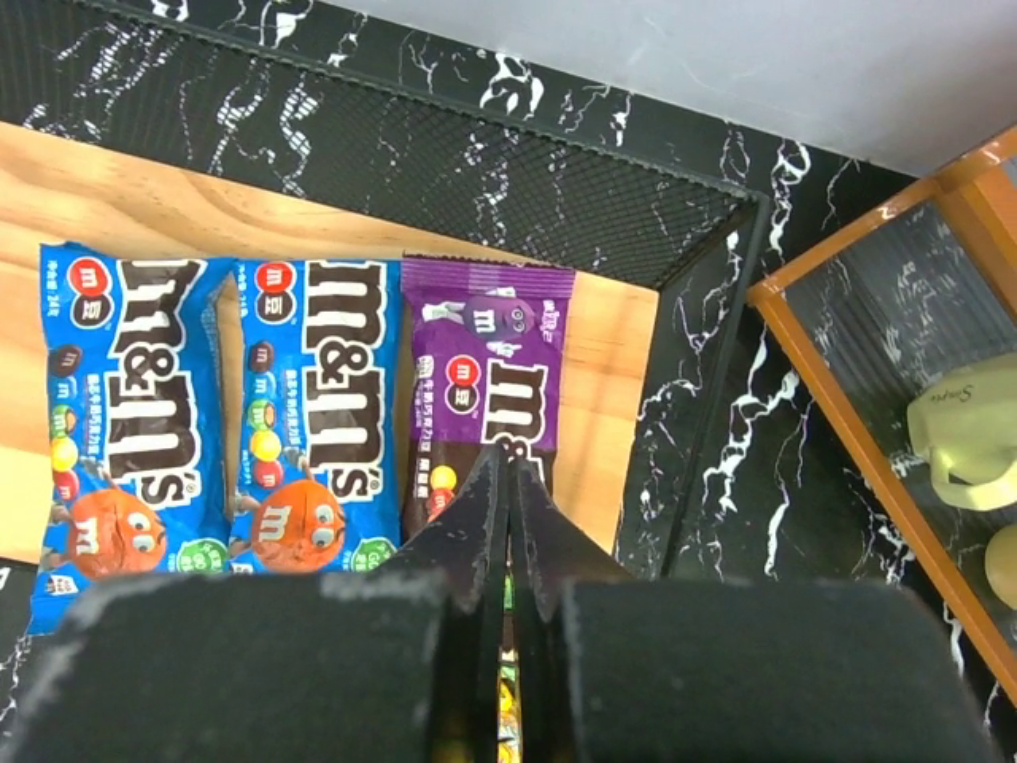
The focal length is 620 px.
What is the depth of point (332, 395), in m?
0.207
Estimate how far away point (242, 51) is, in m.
0.169
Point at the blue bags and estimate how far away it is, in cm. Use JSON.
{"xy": [129, 414], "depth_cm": 19.6}
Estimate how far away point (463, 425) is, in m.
0.214
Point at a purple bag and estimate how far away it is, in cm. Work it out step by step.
Position in the image: (485, 390)
Endpoints: (413, 397), (560, 394)
Size in the image = √((560 − 413)² + (397 − 394)²) = 147 px
Actual size ≈ 5.2 cm
Depth = focal length × actual size ÷ size in the image = 620 × 5.2 ÷ 147 = 21.9 cm
